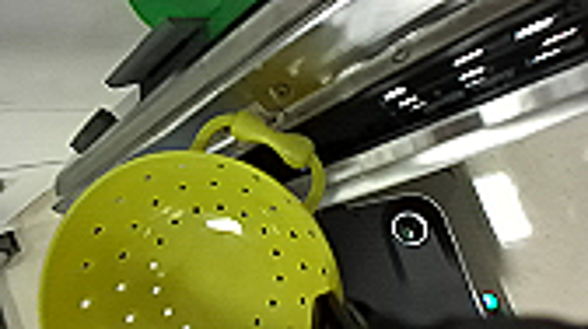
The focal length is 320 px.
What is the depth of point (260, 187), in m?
0.19
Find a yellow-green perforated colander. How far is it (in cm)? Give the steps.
Position in the image: (190, 250)
Edges: (64, 220), (313, 220)
Span in pixels = 313 - 64 = 249 px
Physical span ≈ 14.1 cm
Depth = focal length * physical span / span in pixels = 320 * 14.1 / 249 = 18.1 cm
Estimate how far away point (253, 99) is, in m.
0.24
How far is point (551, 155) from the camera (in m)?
0.63
